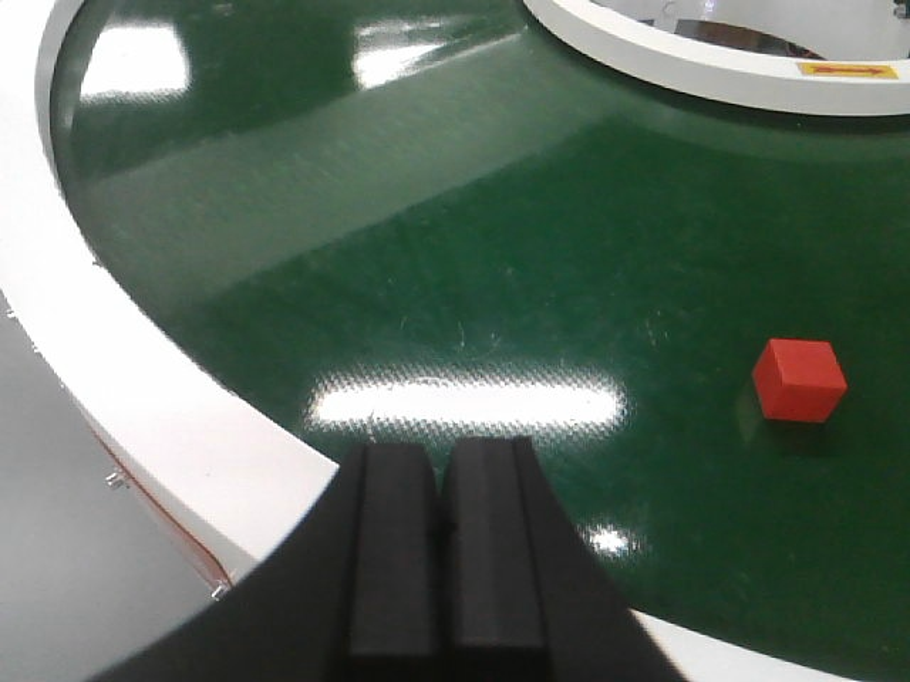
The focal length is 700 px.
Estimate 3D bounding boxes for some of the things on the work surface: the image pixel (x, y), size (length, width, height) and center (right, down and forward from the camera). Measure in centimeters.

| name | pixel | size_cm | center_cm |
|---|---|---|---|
| red cube | [794, 380] | [3.8, 3.6, 3.4] | [20.1, 2.6, 42.5] |

